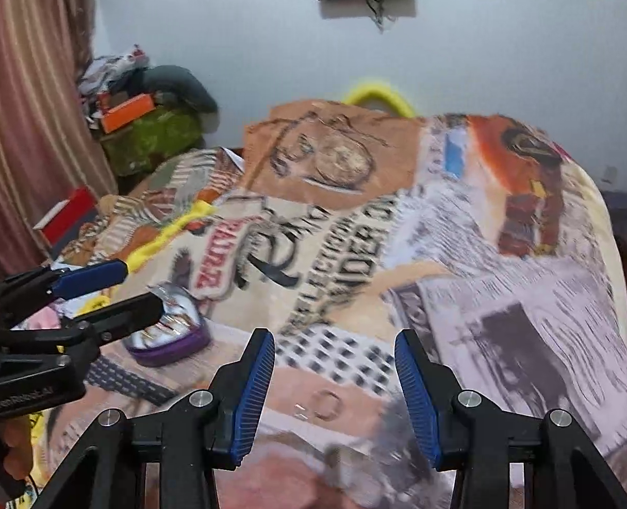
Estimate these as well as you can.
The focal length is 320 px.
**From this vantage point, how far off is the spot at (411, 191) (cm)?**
47.2 cm

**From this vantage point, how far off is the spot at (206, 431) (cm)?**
6.6 cm

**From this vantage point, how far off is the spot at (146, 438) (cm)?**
6.1 cm

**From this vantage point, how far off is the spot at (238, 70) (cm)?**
144.8 cm

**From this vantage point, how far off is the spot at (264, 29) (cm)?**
125.0 cm

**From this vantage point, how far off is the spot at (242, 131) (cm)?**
172.2 cm

